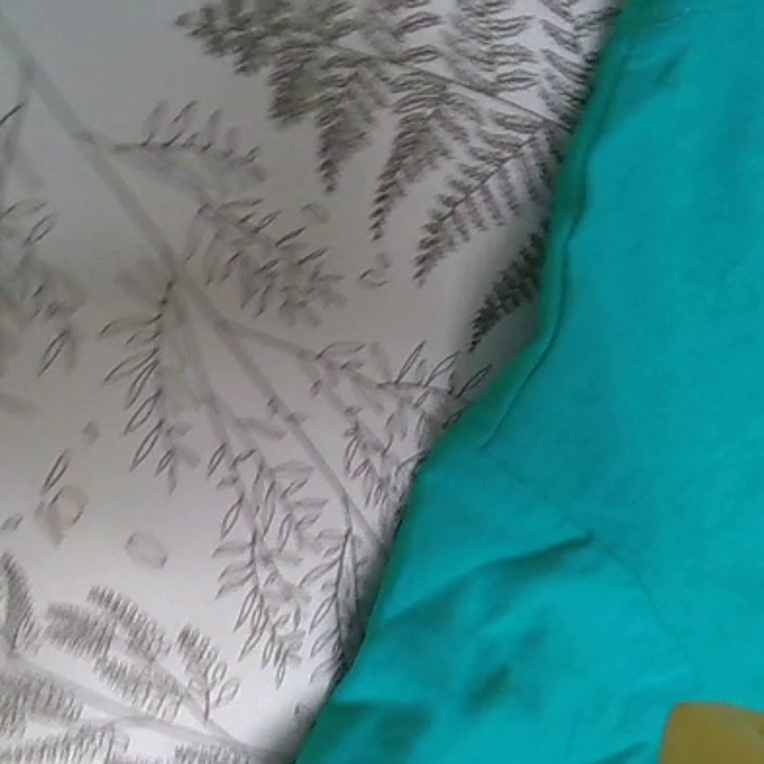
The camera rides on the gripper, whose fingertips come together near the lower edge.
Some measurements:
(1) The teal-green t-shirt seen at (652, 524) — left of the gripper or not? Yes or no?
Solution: No.
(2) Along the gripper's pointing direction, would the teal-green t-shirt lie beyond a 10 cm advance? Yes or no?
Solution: No.
